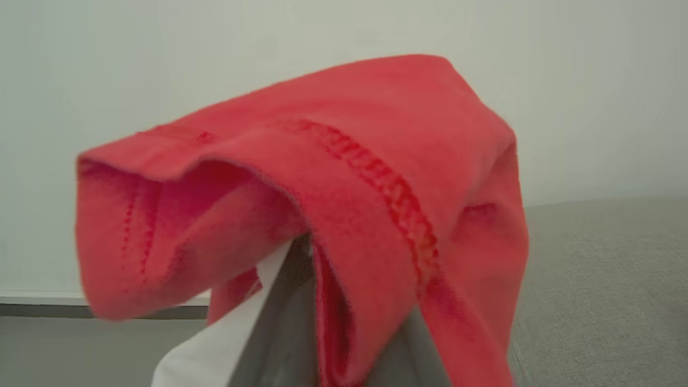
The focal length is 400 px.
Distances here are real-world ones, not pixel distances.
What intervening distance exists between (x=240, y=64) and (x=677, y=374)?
545mm

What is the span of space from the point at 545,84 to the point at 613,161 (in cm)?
16.1

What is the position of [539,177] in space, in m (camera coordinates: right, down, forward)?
(0.287, -0.024, 0.568)

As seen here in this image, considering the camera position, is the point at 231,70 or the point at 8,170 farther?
the point at 8,170

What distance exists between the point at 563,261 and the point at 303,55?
0.39 metres

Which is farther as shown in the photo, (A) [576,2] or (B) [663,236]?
(A) [576,2]

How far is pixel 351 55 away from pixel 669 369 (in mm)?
447

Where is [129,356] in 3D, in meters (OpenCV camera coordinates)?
(-0.393, 0.299, 0.724)

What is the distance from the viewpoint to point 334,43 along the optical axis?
0.51 m

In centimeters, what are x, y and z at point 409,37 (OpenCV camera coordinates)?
(8.2, -19.7, 49.2)

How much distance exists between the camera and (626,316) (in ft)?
0.96

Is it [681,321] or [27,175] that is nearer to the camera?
[681,321]

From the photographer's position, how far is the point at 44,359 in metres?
0.73

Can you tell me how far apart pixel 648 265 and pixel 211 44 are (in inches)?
21.46

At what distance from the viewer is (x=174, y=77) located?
54.8cm

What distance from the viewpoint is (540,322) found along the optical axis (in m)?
0.32

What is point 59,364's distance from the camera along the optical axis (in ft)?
2.36

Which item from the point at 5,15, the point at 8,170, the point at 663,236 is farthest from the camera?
the point at 8,170

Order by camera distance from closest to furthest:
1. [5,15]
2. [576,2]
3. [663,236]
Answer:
1. [663,236]
2. [576,2]
3. [5,15]

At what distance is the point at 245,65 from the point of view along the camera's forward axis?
20.87 inches

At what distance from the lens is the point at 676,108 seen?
500 millimetres

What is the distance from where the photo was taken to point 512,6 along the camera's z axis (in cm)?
46.2

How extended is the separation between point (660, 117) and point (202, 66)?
62.3 centimetres
